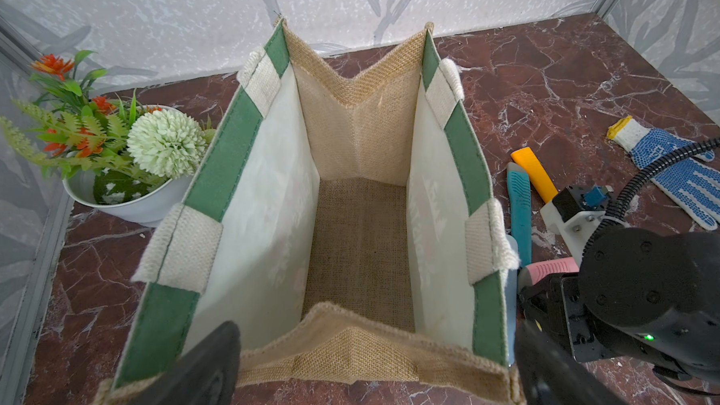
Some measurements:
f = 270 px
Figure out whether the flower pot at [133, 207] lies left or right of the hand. left
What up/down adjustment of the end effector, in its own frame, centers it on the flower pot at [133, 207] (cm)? 5.7 centimeters down
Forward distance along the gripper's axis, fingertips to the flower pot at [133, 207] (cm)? 17.3 centimeters
